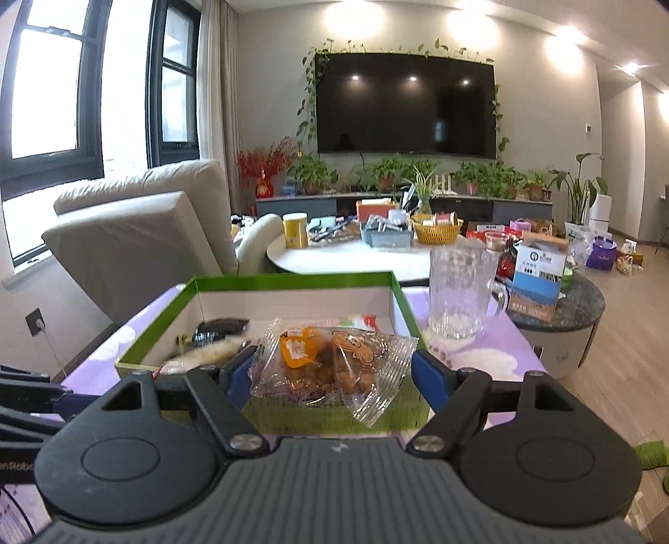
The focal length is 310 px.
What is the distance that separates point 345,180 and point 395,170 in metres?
0.429

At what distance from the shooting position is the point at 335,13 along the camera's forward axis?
6.352 feet

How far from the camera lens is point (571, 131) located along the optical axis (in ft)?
7.080

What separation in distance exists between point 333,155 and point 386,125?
1.691ft

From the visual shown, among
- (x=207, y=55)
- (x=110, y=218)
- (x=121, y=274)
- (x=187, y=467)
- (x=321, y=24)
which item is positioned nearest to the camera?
(x=187, y=467)

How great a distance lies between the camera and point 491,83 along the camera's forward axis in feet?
6.804

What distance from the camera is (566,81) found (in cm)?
196.9

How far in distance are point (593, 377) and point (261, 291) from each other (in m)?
1.251

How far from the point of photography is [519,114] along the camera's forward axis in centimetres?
216.4

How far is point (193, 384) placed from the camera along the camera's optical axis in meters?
0.077

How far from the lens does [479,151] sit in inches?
91.70

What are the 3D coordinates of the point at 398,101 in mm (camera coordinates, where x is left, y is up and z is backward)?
(-495, 1446, -2214)

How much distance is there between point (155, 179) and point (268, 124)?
201.1 cm

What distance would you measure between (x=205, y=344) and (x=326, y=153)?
2377 millimetres

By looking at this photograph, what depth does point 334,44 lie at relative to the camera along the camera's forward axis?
2.053 m

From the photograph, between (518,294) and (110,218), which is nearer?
(110,218)

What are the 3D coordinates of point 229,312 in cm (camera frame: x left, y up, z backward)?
(15.0, -4.7, -41.2)

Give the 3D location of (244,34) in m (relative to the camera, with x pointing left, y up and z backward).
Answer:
(0.826, 2.159, -2.027)

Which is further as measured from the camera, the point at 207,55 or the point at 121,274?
the point at 207,55

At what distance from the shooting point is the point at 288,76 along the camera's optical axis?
85.72 inches

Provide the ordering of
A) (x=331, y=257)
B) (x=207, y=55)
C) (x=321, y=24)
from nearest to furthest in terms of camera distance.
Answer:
(x=331, y=257), (x=207, y=55), (x=321, y=24)

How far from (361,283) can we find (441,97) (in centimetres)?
247.4
